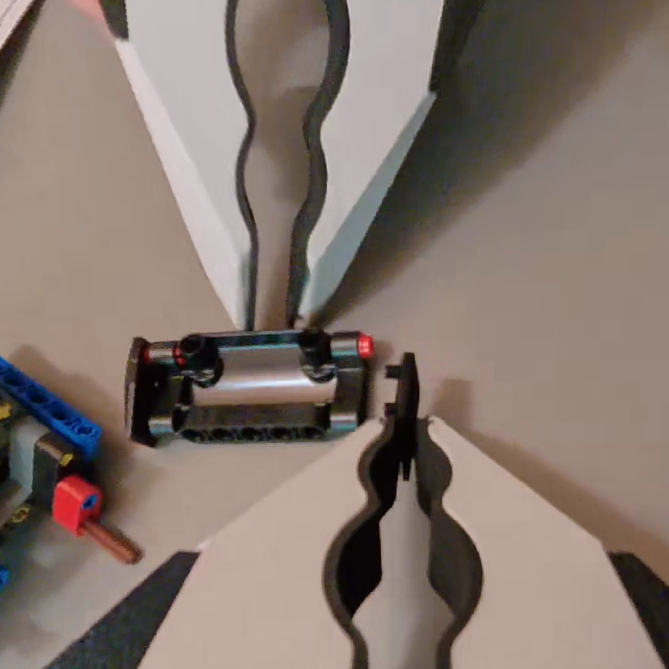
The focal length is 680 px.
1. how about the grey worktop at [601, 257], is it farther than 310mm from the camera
No
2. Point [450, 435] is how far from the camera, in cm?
12cm
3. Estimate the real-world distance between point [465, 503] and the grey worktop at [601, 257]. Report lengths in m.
0.10m
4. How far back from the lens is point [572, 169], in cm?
19cm
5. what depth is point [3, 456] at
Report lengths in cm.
18cm
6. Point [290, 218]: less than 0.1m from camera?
No
